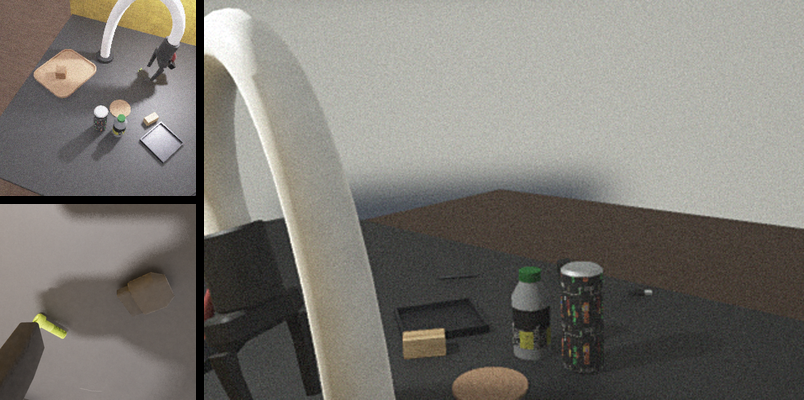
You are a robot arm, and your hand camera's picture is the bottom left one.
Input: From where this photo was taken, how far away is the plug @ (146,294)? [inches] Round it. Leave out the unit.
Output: 4
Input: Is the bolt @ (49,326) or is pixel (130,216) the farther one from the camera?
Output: bolt @ (49,326)
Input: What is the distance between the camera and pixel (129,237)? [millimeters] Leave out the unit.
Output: 94
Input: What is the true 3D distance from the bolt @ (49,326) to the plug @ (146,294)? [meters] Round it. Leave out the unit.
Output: 0.07
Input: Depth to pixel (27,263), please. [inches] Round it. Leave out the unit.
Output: 4
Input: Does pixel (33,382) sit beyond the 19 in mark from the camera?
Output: no
